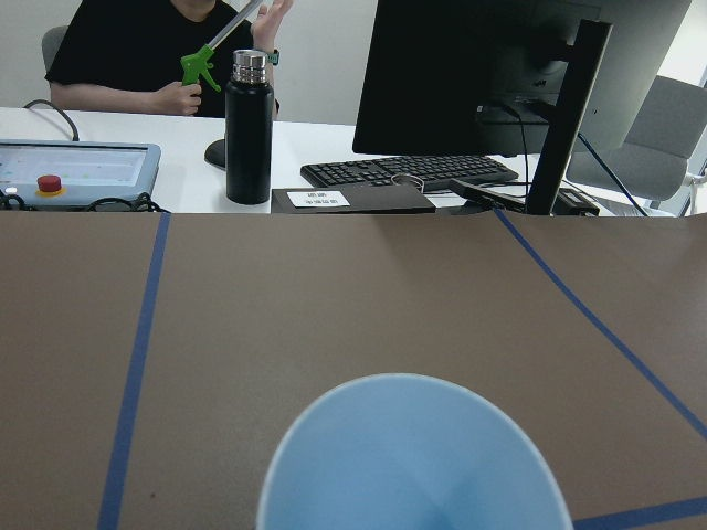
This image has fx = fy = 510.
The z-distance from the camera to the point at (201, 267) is 0.472 m.
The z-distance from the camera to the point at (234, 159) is 0.783 m.
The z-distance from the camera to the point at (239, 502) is 0.281 m.
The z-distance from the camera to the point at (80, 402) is 0.325 m.
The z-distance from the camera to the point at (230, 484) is 0.290 m.
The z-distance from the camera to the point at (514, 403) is 0.372 m.
